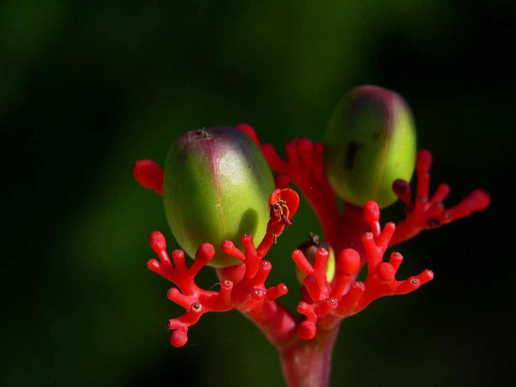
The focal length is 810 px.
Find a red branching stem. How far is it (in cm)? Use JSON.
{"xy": [231, 278], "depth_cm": 9.4}
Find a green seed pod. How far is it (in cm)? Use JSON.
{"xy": [216, 190], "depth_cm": 8.7}
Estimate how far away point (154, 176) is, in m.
0.097
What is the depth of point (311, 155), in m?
0.100
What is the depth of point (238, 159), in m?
0.088
